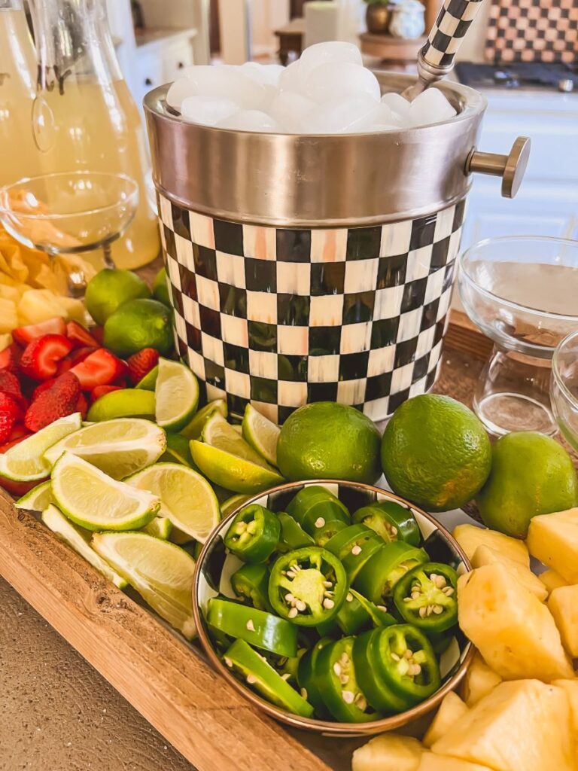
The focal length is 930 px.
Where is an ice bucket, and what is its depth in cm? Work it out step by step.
Location: (317, 252)
Opposite edges: (171, 301), (520, 178)
Apparent size = √((520 − 171)² + (301 − 178)²) = 370 px
Real size ≈ 19.3 cm
Depth = focal length × real size / apparent size = 930 × 19.3 / 370 = 48.5 cm
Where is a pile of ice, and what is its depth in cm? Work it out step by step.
Location: (300, 96)
Opposite edges: (168, 92), (453, 108)
Apparent size = √((453 − 168)² + (108 − 92)²) = 285 px
Real size ≈ 14.9 cm
Depth = focal length × real size / apparent size = 930 × 14.9 / 285 = 48.6 cm
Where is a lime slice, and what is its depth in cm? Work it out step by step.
Location: (114, 446)
Opposite edges: (44, 453), (165, 443)
Apparent size = √((165 − 44)² + (453 − 443)²) = 121 px
Real size ≈ 6.6 cm
Depth = focal length × real size / apparent size = 930 × 6.6 / 121 = 50.7 cm
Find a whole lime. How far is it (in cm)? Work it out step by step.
Location: (436, 452)
Opposite edges: (412, 398), (458, 505)
Apparent size = √((458 − 412)² + (505 − 398)²) = 116 px
Real size ≈ 5.8 cm
Depth = focal length × real size / apparent size = 930 × 5.8 / 116 = 46.5 cm
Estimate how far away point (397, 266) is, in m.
0.48
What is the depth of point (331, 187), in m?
0.45
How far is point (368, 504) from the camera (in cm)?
46.3
